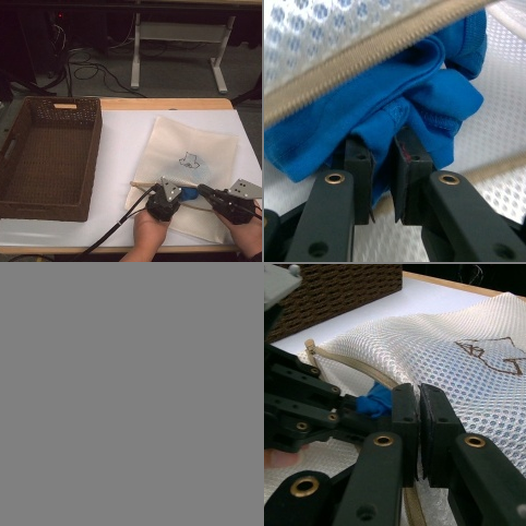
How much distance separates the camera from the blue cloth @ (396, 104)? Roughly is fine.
Maybe 0.09 m.

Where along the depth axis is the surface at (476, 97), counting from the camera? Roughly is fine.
0.11 m from the camera.

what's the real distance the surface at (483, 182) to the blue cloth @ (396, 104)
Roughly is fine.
About 0.09 m.

